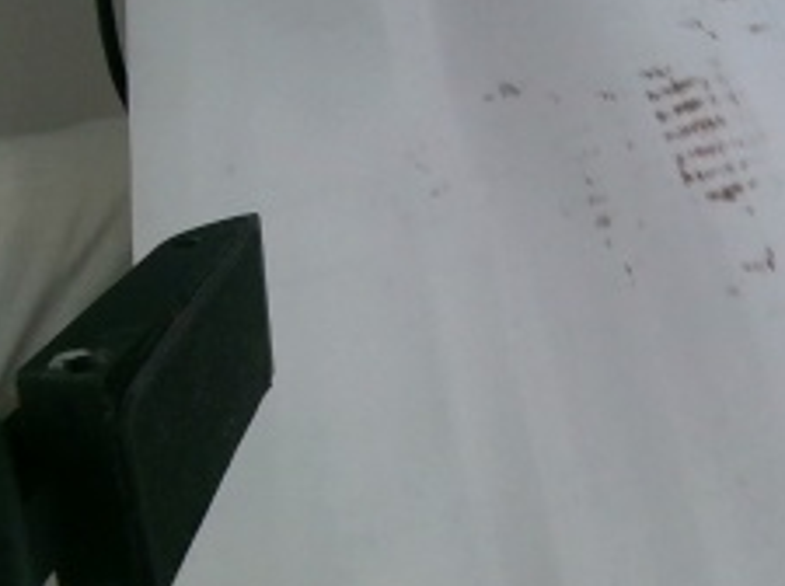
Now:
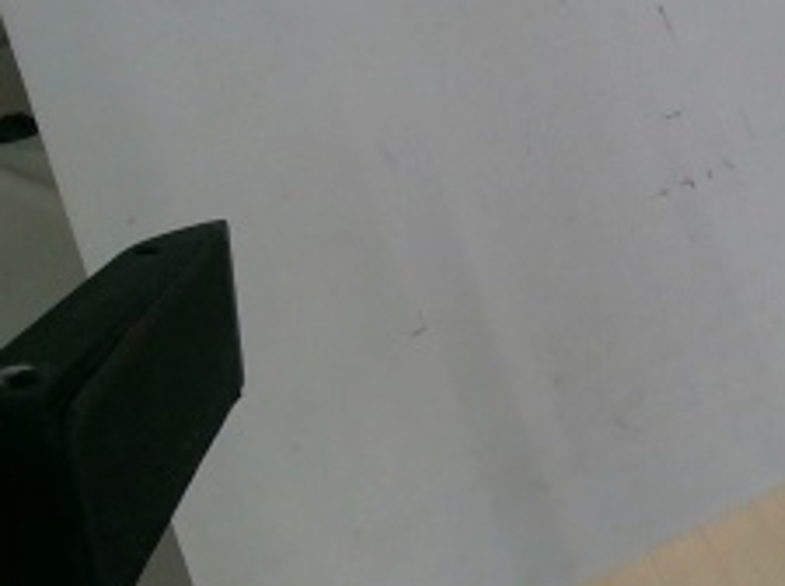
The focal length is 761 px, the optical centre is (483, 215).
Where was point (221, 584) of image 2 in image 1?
out of view
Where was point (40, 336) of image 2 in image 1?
on the gripper
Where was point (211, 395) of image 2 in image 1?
on the gripper
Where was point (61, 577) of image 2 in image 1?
on the gripper
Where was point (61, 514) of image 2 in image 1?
on the gripper
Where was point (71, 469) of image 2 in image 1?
on the gripper
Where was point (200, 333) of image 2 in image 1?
on the gripper
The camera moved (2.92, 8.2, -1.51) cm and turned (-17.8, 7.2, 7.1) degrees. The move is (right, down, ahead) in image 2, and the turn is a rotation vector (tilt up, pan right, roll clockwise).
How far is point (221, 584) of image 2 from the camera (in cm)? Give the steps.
Same point in image 1: out of view, so can't triangulate
Depth ≈ 24.9 cm
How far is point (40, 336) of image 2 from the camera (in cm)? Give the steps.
Same point in image 1: it moves with the camera, so can't triangulate
Depth ≈ 7.0 cm
